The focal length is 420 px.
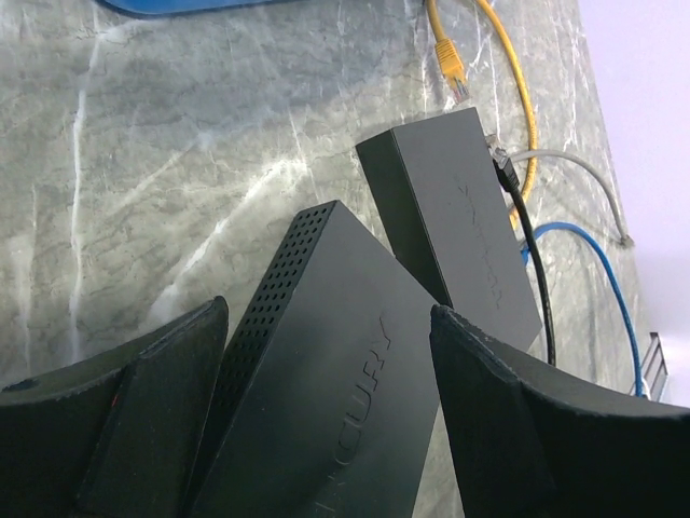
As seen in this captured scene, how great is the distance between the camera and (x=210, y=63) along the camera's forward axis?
0.166 meters

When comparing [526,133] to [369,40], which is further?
[526,133]

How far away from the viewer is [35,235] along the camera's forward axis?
11.8cm

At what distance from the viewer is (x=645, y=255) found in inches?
25.78

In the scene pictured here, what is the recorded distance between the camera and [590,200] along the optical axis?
0.519 metres

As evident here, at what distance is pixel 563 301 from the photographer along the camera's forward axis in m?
0.402

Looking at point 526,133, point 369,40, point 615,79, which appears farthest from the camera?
point 615,79

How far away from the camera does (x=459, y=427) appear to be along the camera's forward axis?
112 mm

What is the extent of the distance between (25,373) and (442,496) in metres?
0.208

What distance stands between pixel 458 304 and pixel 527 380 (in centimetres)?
14.2

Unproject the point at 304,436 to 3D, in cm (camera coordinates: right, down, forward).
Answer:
(-1.3, 5.8, 13.9)

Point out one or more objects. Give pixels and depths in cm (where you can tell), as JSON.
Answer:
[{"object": "loose yellow cable", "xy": [521, 83]}, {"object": "black vented switch", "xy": [323, 378], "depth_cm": 14.9}]

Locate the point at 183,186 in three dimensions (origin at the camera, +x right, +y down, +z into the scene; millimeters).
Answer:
(-57, -27, 151)

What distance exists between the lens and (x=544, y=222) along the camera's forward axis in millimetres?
399

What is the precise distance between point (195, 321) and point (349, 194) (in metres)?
0.113

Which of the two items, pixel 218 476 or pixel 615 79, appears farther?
pixel 615 79

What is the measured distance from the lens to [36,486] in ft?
0.204

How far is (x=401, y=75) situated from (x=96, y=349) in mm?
224
